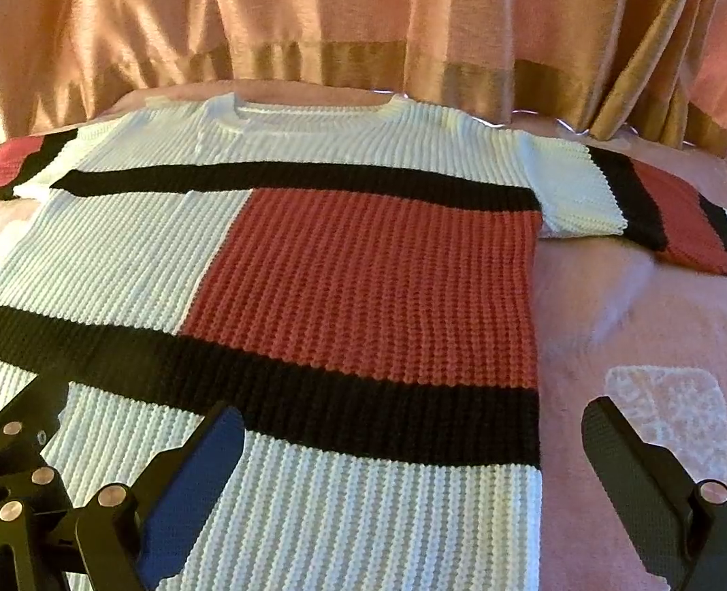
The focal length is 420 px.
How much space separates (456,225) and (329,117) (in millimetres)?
236

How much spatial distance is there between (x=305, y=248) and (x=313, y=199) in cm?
6.0

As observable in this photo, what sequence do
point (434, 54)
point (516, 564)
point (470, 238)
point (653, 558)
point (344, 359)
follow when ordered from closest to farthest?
1. point (653, 558)
2. point (516, 564)
3. point (344, 359)
4. point (470, 238)
5. point (434, 54)

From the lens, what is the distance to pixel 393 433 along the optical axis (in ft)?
0.687

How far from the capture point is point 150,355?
0.773ft

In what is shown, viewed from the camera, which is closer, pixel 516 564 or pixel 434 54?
pixel 516 564

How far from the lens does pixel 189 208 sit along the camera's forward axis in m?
0.336

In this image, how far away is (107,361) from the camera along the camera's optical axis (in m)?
0.231

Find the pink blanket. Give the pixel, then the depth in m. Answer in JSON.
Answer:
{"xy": [718, 363], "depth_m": 0.234}

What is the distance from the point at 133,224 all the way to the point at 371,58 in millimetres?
352

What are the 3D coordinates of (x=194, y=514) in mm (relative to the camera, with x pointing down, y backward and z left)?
(47, -79, 38)

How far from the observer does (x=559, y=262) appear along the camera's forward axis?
302 millimetres

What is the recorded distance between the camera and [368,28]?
1.453 feet

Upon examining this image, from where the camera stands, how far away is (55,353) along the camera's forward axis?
231 mm

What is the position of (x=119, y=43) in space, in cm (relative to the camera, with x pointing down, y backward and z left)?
(-32.7, -41.7, 33.7)

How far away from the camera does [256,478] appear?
7.54 inches

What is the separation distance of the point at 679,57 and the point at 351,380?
540 millimetres
